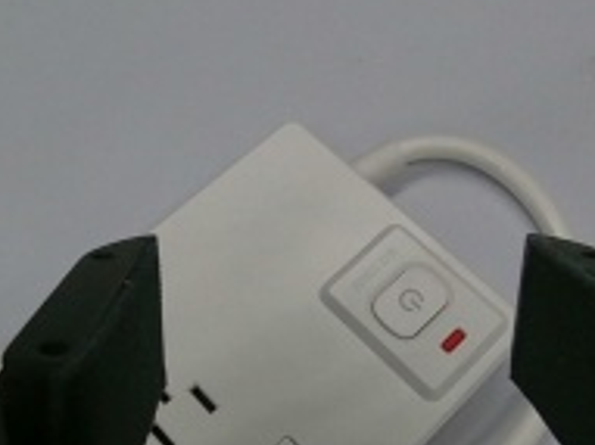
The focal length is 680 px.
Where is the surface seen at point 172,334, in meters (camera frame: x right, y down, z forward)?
(-0.030, 0.027, 0.163)

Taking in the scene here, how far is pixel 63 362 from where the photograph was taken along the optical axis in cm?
7.2

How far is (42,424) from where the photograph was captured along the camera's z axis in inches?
2.80

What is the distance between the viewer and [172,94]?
0.743ft

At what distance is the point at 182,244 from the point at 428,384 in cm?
7.1

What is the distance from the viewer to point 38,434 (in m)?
0.071

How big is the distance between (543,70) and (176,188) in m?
0.126

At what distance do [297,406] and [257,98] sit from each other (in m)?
0.110

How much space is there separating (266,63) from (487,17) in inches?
3.07

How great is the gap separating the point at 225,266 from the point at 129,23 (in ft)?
0.374

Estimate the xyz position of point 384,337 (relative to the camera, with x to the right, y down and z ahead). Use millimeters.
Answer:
(21, 27, 159)

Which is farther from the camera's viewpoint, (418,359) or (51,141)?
(51,141)

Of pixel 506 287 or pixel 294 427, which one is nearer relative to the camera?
pixel 294 427

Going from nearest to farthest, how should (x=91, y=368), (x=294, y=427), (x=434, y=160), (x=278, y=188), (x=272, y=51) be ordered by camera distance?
1. (x=91, y=368)
2. (x=294, y=427)
3. (x=278, y=188)
4. (x=434, y=160)
5. (x=272, y=51)

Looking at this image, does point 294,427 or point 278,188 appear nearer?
point 294,427

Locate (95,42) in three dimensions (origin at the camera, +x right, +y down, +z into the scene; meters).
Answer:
(-0.070, -0.062, 0.238)

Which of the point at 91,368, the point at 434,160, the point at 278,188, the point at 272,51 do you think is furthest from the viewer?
the point at 272,51

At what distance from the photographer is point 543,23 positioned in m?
0.237

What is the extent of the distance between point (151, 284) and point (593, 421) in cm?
6.4

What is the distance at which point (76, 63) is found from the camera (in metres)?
0.233

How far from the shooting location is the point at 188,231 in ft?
0.576

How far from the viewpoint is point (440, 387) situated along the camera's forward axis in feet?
0.504

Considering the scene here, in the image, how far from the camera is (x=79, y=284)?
0.297 ft
